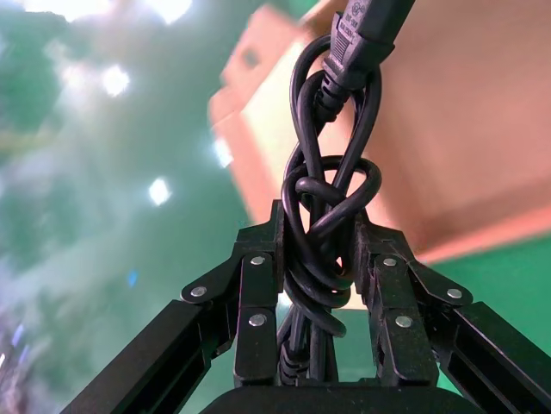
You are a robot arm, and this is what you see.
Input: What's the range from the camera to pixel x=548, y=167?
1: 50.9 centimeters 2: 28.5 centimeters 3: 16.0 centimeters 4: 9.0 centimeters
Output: 2: 28.5 centimeters
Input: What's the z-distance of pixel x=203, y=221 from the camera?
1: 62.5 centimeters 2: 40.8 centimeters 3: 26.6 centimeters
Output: 1: 62.5 centimeters
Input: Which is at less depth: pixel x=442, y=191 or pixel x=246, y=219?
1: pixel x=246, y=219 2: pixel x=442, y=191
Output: 2: pixel x=442, y=191
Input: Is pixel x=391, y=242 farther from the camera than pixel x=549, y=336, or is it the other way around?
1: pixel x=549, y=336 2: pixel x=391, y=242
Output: 1: pixel x=549, y=336
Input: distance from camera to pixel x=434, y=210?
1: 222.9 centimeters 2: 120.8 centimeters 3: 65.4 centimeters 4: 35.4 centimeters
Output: 4: 35.4 centimeters
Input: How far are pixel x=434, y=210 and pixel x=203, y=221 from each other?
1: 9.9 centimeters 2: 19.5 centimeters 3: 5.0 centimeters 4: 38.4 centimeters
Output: 4: 38.4 centimeters
